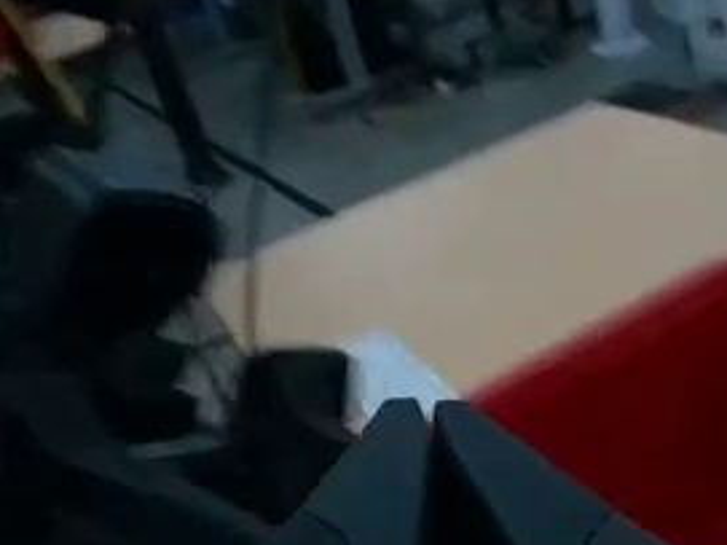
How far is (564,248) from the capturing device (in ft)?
3.44

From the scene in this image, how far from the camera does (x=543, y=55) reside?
451.6 centimetres

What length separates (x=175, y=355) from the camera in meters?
0.27

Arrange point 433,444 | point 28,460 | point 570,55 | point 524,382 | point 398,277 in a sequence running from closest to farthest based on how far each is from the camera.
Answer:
point 433,444 → point 28,460 → point 524,382 → point 398,277 → point 570,55

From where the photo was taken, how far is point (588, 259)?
1.01 metres

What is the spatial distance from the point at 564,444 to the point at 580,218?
61.9cm

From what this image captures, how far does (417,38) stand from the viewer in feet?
16.11

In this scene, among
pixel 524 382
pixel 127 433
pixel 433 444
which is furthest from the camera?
pixel 524 382

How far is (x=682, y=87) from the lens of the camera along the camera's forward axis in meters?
3.64

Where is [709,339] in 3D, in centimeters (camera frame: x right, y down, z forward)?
(21.9, 4.3, 55.6)

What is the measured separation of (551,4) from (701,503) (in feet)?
14.50

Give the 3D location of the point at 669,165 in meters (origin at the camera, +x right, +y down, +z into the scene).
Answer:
(0.407, -0.143, 1.173)

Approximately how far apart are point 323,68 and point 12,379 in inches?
192.54

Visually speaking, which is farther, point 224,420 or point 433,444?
point 224,420

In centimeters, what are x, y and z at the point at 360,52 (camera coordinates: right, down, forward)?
(-1.9, -124.1, 495.8)

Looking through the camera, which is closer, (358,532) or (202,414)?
(358,532)

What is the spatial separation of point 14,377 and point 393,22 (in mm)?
4935

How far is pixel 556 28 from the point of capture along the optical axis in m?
4.65

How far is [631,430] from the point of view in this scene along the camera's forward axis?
0.55 metres

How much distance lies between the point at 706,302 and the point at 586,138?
82.6 centimetres

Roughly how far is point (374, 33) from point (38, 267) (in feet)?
15.95

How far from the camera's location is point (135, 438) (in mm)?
250

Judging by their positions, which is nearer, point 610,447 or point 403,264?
point 610,447
